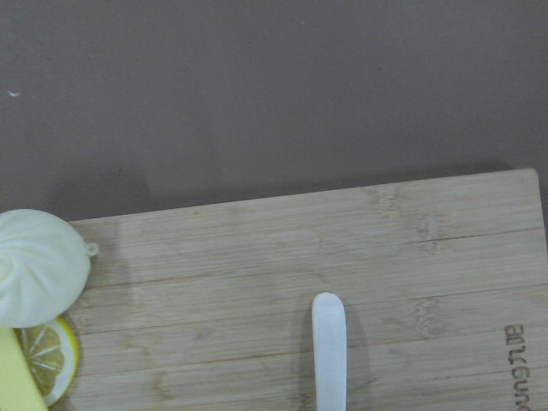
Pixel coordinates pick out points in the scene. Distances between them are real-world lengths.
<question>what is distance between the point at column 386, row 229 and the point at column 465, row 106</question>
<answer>0.087 m.</answer>
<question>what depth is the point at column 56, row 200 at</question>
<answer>0.234 m.</answer>
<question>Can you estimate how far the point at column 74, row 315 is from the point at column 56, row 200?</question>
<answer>0.068 m.</answer>
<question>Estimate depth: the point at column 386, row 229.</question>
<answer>0.218 m.</answer>
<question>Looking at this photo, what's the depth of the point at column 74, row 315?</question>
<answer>0.219 m.</answer>
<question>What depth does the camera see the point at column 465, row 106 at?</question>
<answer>0.231 m.</answer>
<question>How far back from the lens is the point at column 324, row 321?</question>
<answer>0.206 m.</answer>
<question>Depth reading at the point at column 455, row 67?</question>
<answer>0.232 m.</answer>
